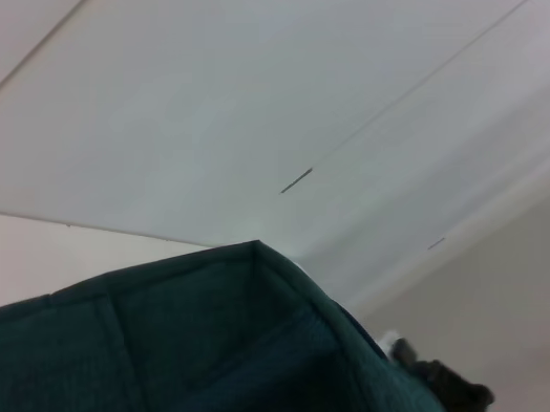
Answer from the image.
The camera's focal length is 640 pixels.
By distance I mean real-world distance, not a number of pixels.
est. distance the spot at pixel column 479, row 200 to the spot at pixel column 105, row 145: 0.866 m
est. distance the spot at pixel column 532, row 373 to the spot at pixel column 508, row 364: 0.051 m
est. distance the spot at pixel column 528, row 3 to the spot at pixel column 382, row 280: 0.805 m
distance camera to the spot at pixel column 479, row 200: 1.162 m
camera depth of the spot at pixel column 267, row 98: 0.500 m
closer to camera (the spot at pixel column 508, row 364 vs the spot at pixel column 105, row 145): the spot at pixel column 105, row 145
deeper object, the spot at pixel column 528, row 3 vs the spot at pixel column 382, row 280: the spot at pixel column 382, row 280
